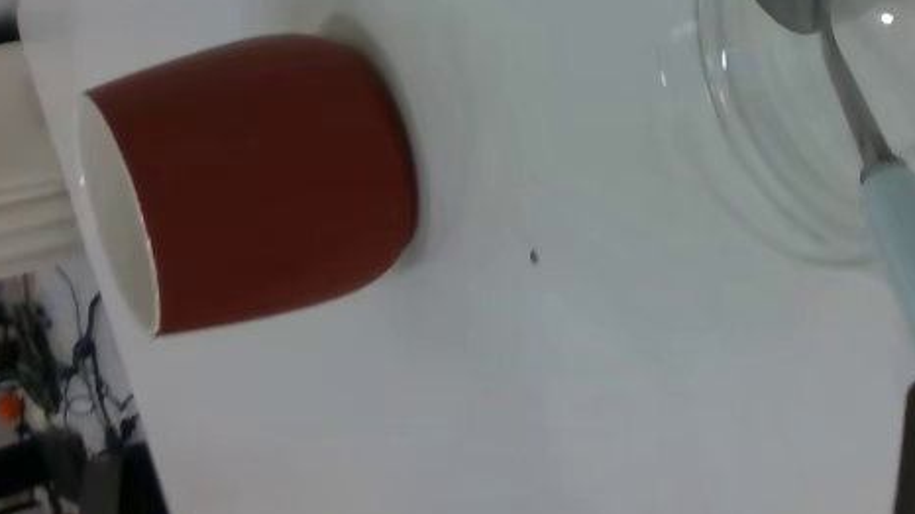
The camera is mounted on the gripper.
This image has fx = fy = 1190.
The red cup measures 11.1 centimeters across.
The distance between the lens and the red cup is 35.4 centimeters.
